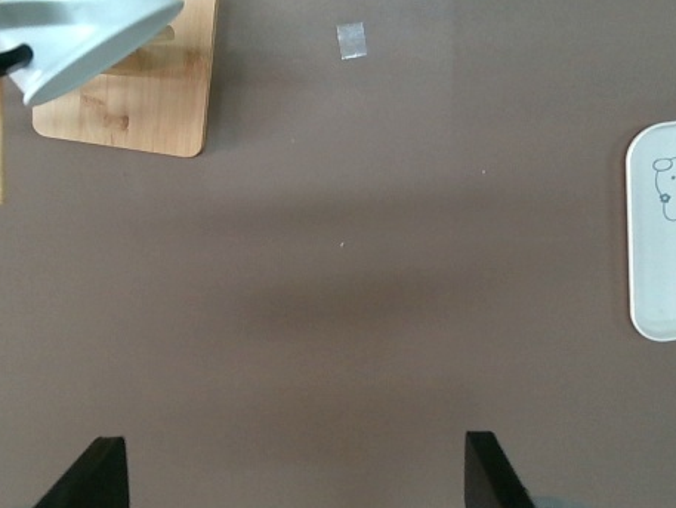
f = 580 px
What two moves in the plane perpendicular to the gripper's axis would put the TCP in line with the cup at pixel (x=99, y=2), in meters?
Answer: Left: 0.093 m / up: 0.154 m.
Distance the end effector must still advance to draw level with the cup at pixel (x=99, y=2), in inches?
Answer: 3.9 in.
